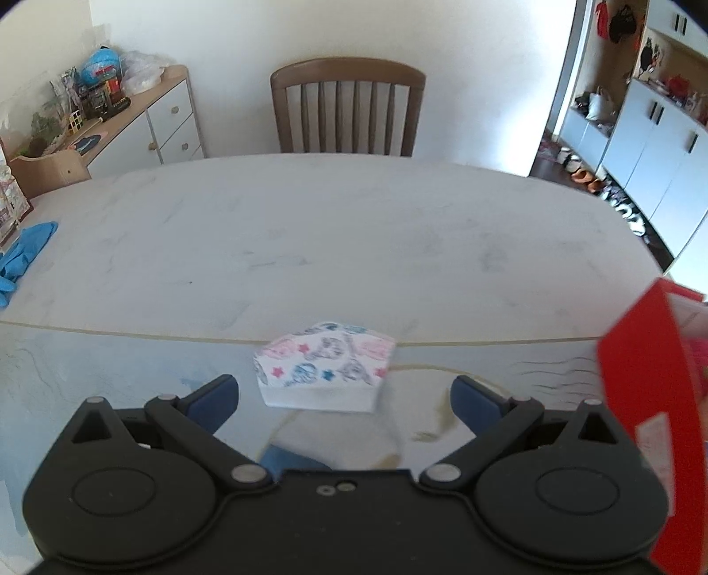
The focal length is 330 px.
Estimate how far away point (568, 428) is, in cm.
6.8
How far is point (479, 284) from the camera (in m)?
0.27
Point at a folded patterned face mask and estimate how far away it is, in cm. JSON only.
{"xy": [325, 365], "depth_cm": 22.0}
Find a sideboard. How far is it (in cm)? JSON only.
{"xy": [133, 120], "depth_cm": 54.7}
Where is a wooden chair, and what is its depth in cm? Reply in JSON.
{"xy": [348, 70], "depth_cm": 72.2}
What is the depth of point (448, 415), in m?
0.20
